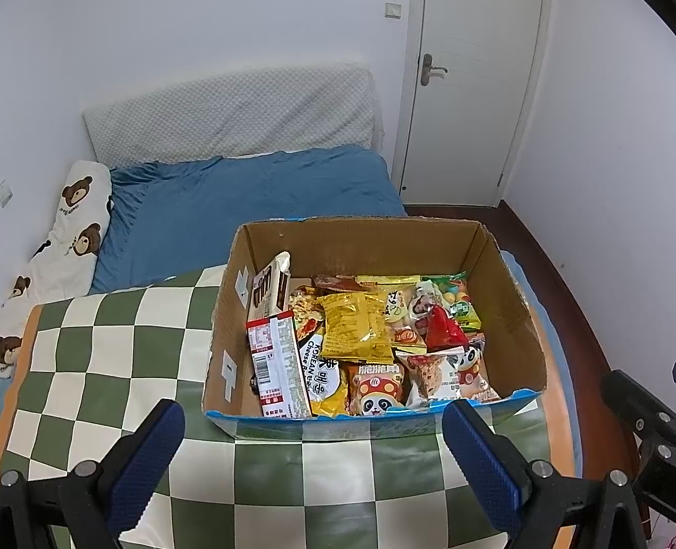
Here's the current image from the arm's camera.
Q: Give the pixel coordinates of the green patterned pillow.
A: I can't tell, because I don't see any green patterned pillow.
Q: At which pixel can you see the panda packet, and how far away, in mm?
A: (374, 382), 294 mm
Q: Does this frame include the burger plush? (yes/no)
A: no
